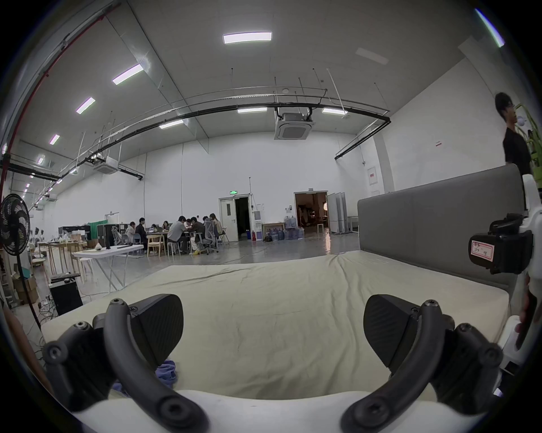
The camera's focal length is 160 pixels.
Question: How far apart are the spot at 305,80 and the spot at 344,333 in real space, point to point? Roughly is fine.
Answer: 6.01 meters.

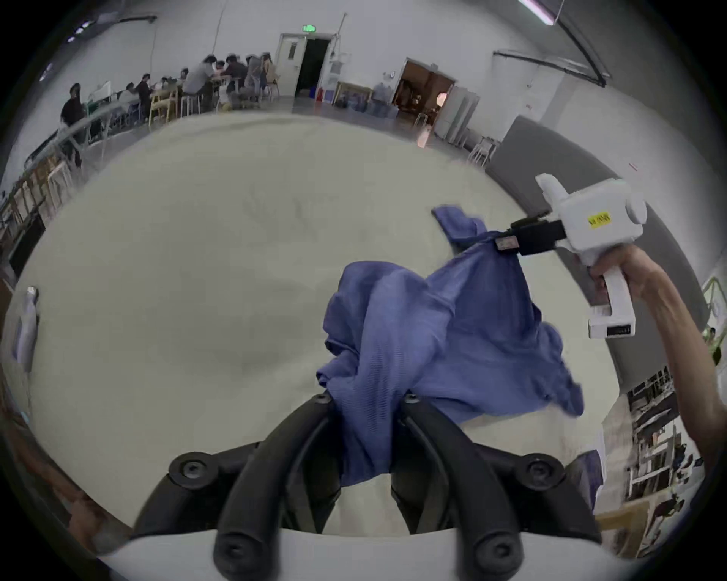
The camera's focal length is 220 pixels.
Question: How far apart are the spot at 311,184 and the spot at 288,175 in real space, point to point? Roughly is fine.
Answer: 0.06 meters.

